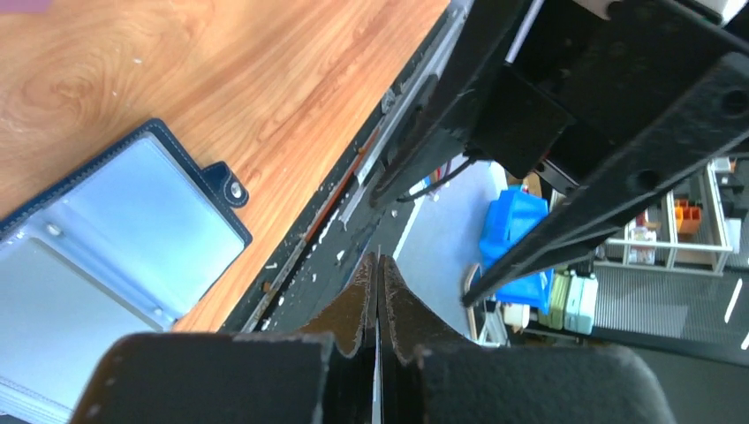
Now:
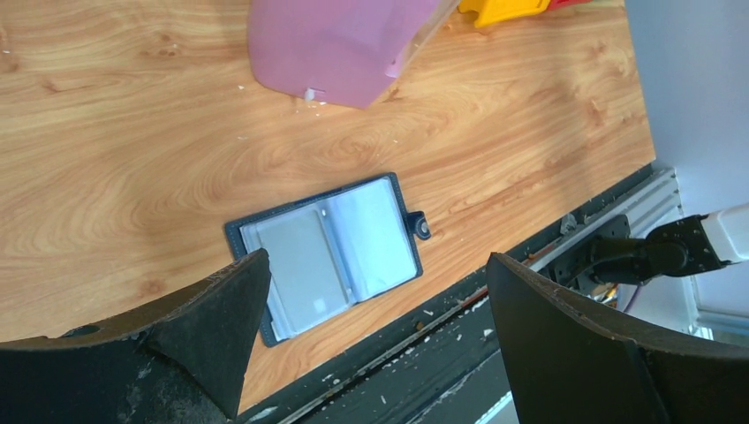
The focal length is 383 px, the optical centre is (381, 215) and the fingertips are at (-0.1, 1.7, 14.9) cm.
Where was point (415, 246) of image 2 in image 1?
[231, 214]
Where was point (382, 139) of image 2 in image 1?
[110, 63]
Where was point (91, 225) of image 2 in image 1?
out of view
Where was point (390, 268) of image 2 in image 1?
[206, 256]
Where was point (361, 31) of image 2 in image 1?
out of view
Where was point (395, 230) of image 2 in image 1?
[194, 204]
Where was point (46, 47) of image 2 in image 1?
out of view
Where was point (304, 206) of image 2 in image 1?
[6, 236]
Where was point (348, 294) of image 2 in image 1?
[156, 318]
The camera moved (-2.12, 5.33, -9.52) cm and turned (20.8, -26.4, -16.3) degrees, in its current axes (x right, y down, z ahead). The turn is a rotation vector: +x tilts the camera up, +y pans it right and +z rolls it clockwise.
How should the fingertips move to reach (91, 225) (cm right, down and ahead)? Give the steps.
Match in image 1: out of view, so can't triangulate
Estimated depth ≈ 24.5 cm
Right of the camera ≈ -18.8 cm
Down from the camera ≈ 0.6 cm
From the fingertips = (right, down, depth) − fingertips = (-18.8, 0.6, 24.5) − (-0.1, 1.7, 14.9) = (-18.7, -1.1, 9.6) cm
Between the fingers? no
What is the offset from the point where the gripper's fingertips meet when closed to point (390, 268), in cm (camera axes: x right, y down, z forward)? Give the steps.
Match in image 1: (206, 256)
Lens distortion: small
With the camera's turn undone = (206, 256) rotated by (-20.8, 26.4, 16.3) degrees = (362, 370)
Parallax in y = 370 − 268 = 102 px
Pixels from centre = 370 − 215 = 155 px
Depth = (focal length × move down − pixels from centre × move ahead) / parallax = (383 × 5.33 − 155 × (-9.52)) / 102 = (2041.39 − (-1475.6)) / 102 = 3516.99 / 102 = 34.5 cm
Right of the camera = (x − centre x) × depth / focal length = (390 − 381) × 34.5 / 383 = 0.8 cm
Down from the camera = (y − centre y) × depth / focal length = (268 − 215) × 34.5 / 383 = 4.8 cm
From the fingertips = (right, down, depth) − fingertips = (0.8, 4.8, 34.5) − (-0.1, 1.7, 14.9) = (0.9, 3.1, 19.6) cm
Between the fingers? no
